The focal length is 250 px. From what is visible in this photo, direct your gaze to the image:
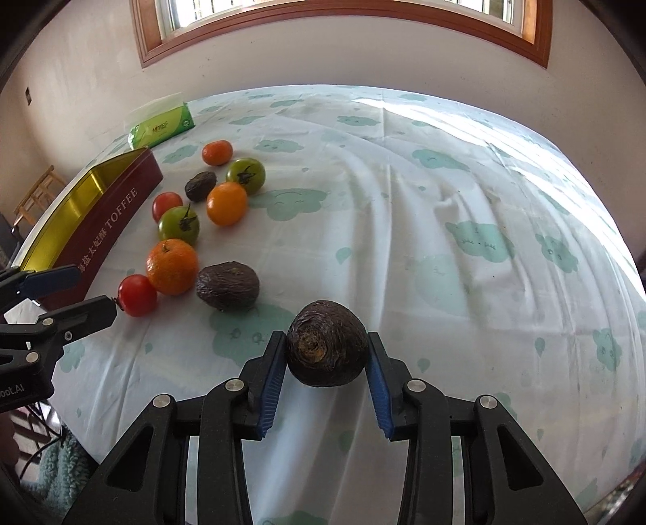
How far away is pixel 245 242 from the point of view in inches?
7.34

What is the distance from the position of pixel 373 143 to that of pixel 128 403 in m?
0.353

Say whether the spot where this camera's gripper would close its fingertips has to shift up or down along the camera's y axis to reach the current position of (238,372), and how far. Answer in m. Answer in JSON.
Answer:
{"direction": "down", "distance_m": 0.021}

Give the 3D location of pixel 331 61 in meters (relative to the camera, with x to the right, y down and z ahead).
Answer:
(0.023, -0.672, 0.573)

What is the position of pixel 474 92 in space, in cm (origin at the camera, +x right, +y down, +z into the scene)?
(48.1, -57.8, 52.5)

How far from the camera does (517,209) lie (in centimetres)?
20.3

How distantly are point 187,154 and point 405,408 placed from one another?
39.1cm

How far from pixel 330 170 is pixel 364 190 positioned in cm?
4.8

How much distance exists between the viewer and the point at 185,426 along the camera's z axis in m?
0.062

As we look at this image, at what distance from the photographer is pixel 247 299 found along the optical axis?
13.9 centimetres

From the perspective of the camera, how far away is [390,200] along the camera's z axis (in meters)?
0.206

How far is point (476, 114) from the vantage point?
15.38 inches

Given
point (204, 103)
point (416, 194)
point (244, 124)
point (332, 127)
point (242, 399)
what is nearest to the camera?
point (242, 399)

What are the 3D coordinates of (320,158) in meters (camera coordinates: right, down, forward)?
(-0.004, -0.127, 0.253)

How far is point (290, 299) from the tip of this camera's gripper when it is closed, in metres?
0.040

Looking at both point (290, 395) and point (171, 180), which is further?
point (171, 180)

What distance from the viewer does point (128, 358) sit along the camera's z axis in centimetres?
13.0

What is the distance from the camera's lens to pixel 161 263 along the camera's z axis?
0.139 meters

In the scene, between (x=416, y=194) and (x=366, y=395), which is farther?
(x=416, y=194)

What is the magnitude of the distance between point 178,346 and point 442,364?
165mm

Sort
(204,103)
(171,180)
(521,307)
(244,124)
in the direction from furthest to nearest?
(204,103) > (244,124) > (171,180) > (521,307)

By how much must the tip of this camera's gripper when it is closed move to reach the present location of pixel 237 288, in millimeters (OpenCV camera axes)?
(-50, -28, 4)

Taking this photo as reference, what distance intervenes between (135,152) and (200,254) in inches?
9.00

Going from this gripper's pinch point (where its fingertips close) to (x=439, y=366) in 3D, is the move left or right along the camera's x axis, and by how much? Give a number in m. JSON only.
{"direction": "right", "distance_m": 0.065}

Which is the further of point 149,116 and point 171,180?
point 149,116

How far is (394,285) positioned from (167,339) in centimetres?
15.7

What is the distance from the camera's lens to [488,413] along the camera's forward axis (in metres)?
0.058
